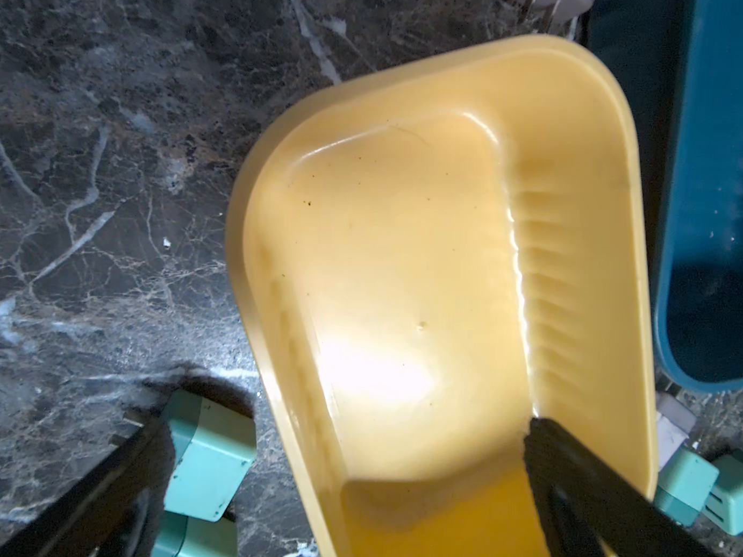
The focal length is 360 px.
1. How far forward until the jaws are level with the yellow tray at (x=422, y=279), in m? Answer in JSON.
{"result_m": 0.106}
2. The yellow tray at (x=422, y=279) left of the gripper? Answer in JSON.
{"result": false}
